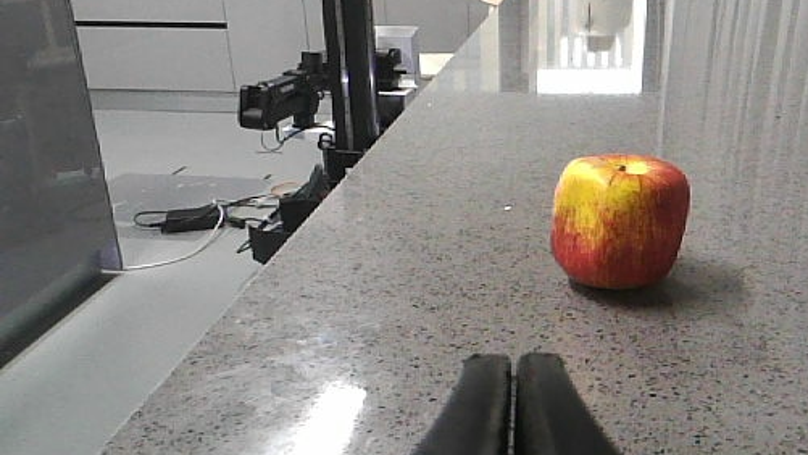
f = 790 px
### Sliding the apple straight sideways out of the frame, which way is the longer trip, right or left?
Left.

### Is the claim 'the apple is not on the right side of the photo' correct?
No.

